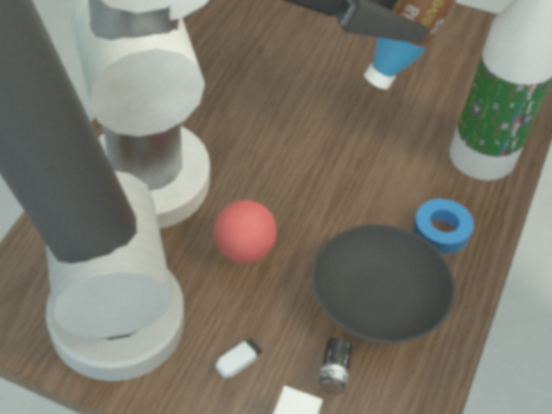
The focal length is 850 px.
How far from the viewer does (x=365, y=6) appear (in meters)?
0.826

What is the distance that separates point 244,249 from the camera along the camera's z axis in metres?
0.881

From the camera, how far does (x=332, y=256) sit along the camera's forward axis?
0.913 metres

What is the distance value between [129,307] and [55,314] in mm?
65

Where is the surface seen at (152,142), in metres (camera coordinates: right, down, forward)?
(-0.128, -0.067, 0.876)

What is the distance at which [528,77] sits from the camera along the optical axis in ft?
2.935

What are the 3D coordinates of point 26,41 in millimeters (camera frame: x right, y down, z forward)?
(-159, -106, 536)

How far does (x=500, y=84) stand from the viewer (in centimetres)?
91.1

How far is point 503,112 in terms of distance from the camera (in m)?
0.935

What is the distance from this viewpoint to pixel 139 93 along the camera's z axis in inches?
31.24

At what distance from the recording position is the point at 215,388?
2.718 feet

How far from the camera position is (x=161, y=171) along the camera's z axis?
0.916m

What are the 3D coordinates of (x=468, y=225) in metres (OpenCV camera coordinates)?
(0.208, 0.021, 0.952)
